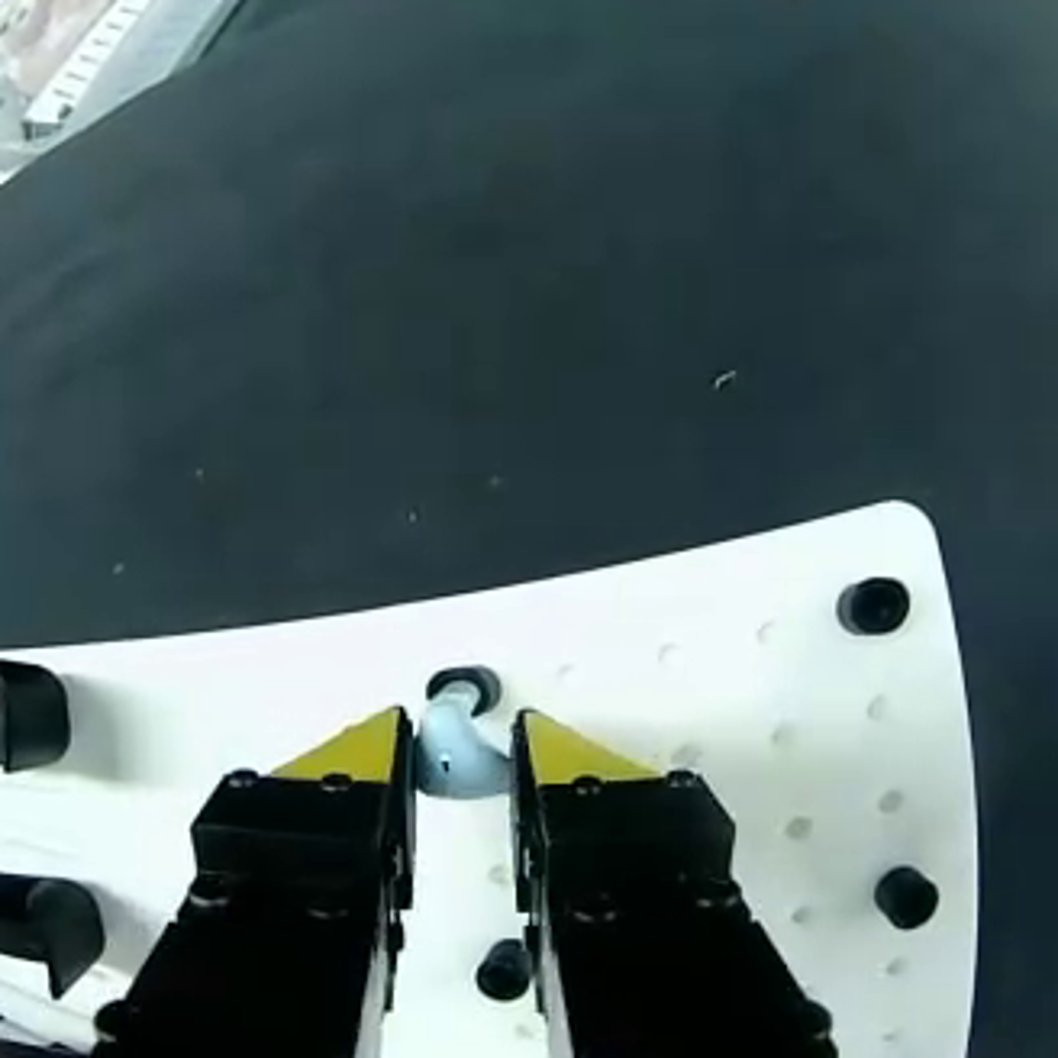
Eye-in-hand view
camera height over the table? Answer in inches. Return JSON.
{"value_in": 5.6}

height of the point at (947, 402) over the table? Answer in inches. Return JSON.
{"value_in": 0.0}

